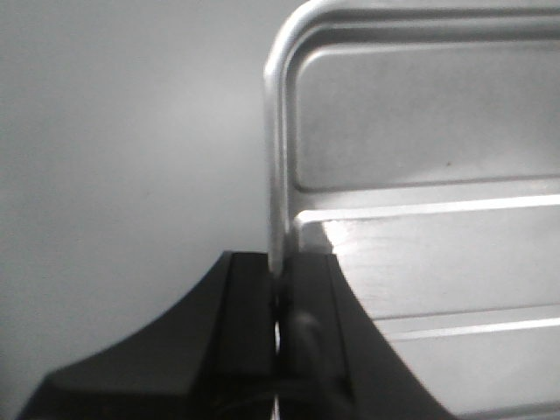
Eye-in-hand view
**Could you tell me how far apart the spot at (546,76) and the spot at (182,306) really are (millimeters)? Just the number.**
127

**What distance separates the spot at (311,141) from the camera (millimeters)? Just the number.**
133

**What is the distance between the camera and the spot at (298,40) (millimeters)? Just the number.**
117

